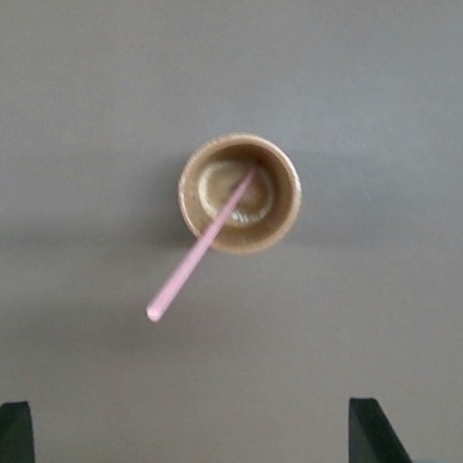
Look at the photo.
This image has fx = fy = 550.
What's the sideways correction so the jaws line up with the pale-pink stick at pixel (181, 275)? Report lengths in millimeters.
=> Probably 14 mm to the left.
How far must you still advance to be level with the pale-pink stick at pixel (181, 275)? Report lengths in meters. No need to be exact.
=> Still 0.16 m.
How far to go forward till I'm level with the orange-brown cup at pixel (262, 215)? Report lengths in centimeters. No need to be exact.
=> About 27 cm, forward only.
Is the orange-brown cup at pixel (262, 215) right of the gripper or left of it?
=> Confirmed: right.
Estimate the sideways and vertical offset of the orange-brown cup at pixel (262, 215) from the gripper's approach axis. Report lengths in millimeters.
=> Move the gripper 41 mm to the right and 24 mm up.
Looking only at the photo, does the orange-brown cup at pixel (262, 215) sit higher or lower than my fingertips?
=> The orange-brown cup at pixel (262, 215) is higher in the photo.
